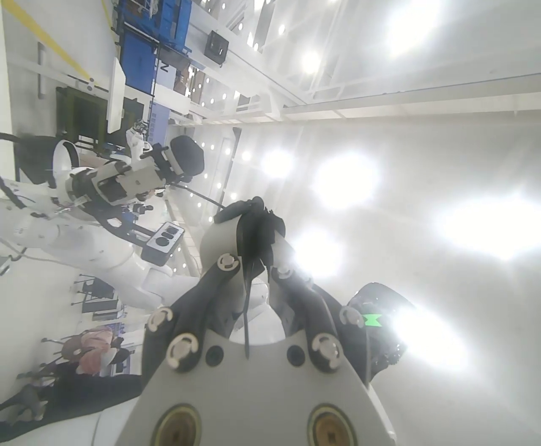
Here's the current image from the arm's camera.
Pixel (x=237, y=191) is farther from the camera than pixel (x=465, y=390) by 4.08 metres.
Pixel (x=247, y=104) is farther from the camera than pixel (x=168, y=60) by 1.36 metres.
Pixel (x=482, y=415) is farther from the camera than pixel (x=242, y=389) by 2.30 metres.
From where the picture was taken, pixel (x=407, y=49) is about 3.42 metres away.
